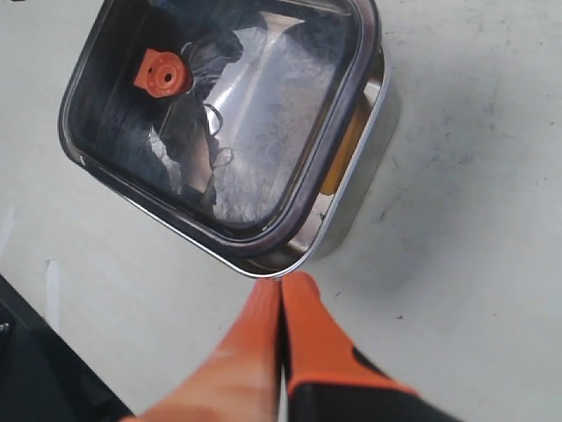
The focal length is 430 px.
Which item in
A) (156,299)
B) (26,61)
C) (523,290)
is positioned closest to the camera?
(523,290)

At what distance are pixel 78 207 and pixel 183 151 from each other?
0.725 feet

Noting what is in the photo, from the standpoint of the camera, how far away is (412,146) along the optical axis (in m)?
0.261

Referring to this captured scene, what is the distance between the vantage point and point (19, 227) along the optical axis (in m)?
0.466

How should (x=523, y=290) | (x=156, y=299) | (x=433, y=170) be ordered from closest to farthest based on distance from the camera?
(x=523, y=290) < (x=433, y=170) < (x=156, y=299)

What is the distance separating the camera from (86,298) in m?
0.393

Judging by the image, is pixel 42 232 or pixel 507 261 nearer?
pixel 507 261

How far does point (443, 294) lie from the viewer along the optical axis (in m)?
0.239

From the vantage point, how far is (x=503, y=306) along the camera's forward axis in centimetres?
22.4

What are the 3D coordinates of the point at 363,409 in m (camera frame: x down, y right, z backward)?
(0.030, 0.012, -0.060)

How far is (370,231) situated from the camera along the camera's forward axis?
26.6 cm

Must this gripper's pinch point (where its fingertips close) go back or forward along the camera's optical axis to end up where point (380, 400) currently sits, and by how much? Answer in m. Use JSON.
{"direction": "back", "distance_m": 0.057}

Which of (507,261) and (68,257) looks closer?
(507,261)

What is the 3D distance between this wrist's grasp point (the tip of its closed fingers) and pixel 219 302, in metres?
0.207

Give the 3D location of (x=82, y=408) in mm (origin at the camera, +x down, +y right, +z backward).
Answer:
(206, -189, -418)

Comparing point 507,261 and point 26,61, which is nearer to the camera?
point 507,261

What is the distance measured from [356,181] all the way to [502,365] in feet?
0.412

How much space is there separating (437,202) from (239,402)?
0.210 meters

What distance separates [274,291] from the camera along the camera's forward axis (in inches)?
4.08

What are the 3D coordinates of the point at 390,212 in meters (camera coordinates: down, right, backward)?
(0.012, 0.067, -0.262)

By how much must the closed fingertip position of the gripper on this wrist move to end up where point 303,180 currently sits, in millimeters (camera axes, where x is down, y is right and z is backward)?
(-39, 10, -89)

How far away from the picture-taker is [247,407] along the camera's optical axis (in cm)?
6.2

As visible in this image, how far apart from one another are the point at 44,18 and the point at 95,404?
433 millimetres

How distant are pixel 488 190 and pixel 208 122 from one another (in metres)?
0.158

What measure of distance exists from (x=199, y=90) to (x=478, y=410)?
22.8 centimetres

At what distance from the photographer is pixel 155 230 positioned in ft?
1.189

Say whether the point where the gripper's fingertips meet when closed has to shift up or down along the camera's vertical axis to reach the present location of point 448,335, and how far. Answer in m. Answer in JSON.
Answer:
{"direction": "down", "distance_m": 0.043}
